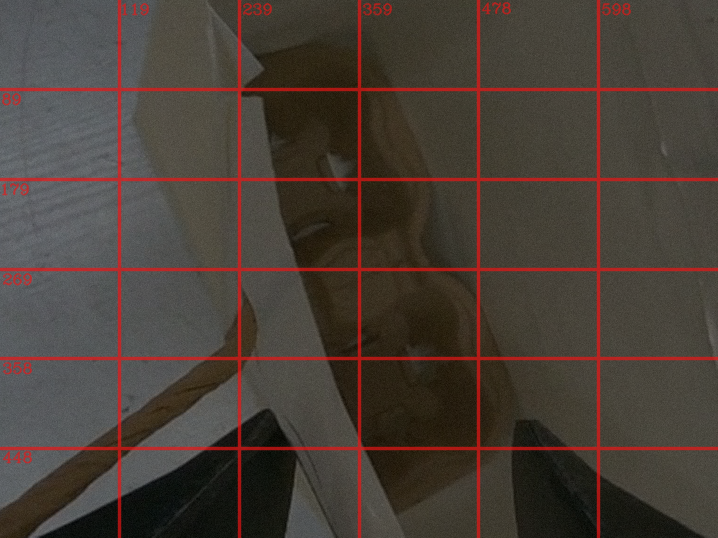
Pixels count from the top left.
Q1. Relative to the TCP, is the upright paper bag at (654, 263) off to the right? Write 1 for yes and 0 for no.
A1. 1

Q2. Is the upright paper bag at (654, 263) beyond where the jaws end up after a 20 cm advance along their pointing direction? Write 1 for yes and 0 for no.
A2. 0

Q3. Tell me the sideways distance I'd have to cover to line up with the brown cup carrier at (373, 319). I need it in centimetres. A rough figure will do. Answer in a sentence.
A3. I need to move sideways to line up with the brown cup carrier at (373, 319), and the move is 2 cm to the left.

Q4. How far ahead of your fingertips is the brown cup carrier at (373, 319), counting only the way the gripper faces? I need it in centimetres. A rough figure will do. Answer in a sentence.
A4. To be level with the brown cup carrier at (373, 319), the gripper must still advance 15 cm.

